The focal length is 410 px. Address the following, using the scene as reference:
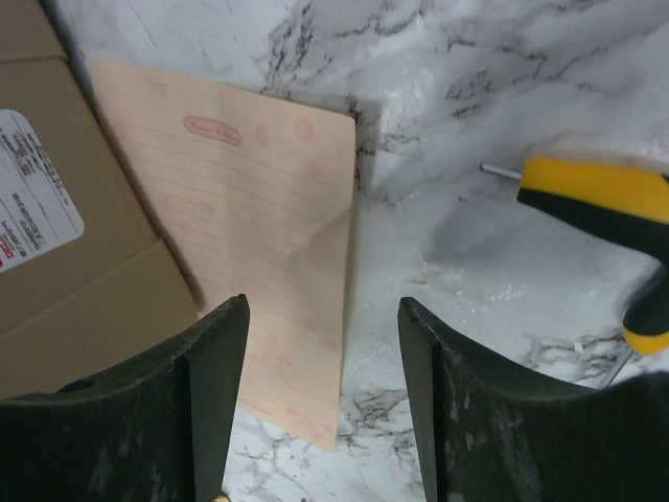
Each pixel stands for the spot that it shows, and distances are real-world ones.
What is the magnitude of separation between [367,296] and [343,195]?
0.048 metres

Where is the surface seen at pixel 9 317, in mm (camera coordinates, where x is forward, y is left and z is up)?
(153, 124, -24)

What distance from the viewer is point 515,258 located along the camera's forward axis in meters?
0.144

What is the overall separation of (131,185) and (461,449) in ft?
0.684

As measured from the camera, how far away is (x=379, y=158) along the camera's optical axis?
0.488 ft

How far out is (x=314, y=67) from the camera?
14.3cm

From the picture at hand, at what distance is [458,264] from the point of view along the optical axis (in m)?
0.155

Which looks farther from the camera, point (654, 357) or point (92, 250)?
point (92, 250)

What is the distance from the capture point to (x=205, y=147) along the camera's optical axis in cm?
18.2

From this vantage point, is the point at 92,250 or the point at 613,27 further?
the point at 92,250

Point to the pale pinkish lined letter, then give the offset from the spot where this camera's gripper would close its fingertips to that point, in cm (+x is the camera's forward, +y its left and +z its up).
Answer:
[261,241], offset (4.6, 3.0, 2.6)

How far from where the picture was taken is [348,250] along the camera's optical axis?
17.5 centimetres

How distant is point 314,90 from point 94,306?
0.434 feet

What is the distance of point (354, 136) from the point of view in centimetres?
14.9

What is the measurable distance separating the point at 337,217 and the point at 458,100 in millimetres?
65

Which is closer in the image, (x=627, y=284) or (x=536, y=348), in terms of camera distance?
(x=627, y=284)

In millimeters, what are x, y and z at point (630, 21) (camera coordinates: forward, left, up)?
(102, -74, 58)

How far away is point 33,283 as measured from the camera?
0.525ft
